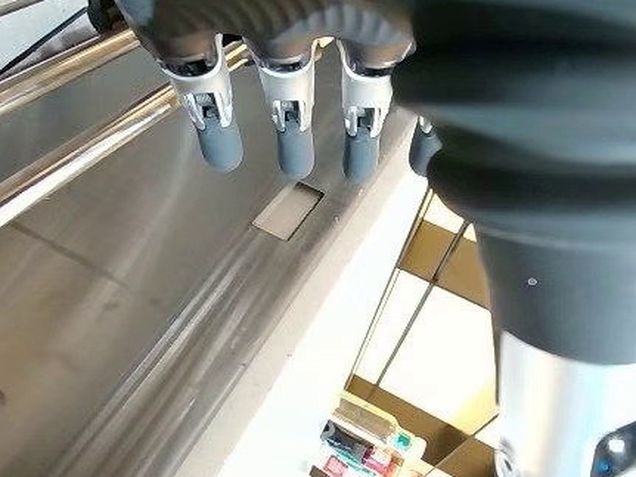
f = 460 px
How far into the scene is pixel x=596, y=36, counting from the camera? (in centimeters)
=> 4.9
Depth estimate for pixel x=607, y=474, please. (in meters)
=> 0.075
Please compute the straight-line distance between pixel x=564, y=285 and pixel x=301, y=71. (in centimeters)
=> 12.0
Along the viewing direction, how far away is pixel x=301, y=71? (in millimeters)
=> 157
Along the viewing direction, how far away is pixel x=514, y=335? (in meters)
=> 0.072
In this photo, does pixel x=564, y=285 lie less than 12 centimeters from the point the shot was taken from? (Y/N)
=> Y
